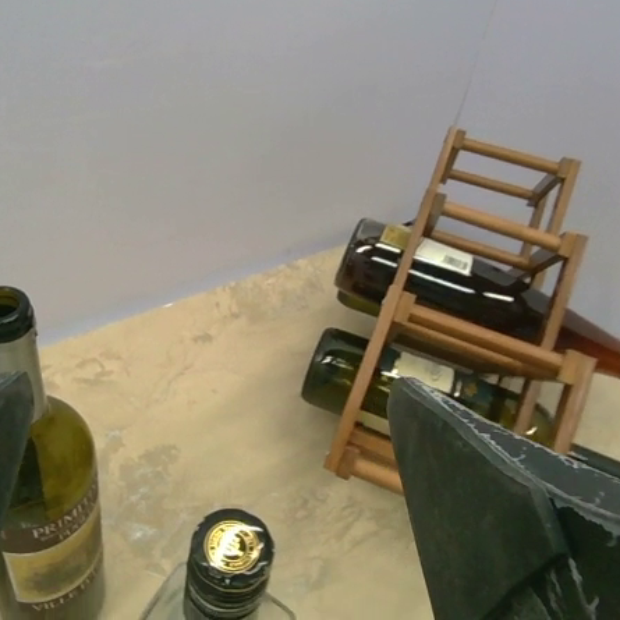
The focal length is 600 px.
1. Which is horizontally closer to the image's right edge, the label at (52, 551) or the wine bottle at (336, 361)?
The wine bottle
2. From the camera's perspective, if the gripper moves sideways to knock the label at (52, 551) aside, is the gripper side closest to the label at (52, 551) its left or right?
Left
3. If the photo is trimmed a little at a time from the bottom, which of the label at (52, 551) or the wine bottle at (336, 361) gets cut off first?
The label
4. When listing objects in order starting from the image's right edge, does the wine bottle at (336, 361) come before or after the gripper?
Before
